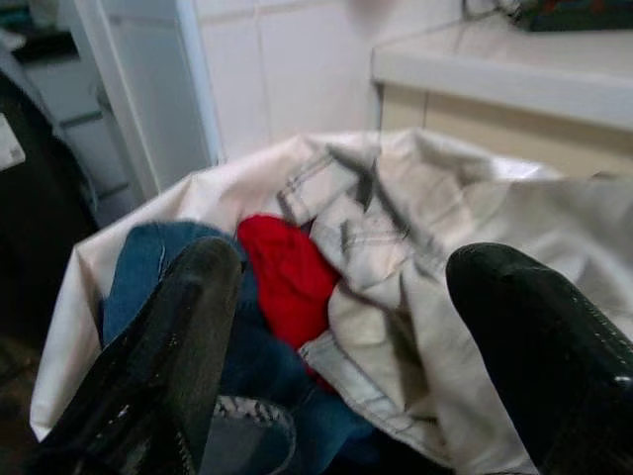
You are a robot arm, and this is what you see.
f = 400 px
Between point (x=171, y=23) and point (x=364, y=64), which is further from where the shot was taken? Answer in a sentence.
Measured from the camera, the farther of point (x=364, y=64) and point (x=171, y=23) is point (x=364, y=64).
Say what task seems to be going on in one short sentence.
The gripper seems to be reaching into a pile of laundry to pick up a piece of clothing.
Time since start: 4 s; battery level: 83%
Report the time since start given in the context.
The time since start is 4 s.
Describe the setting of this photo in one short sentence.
It is an indoor room with a white tiled wall and a pale counter.
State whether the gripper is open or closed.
It is open.
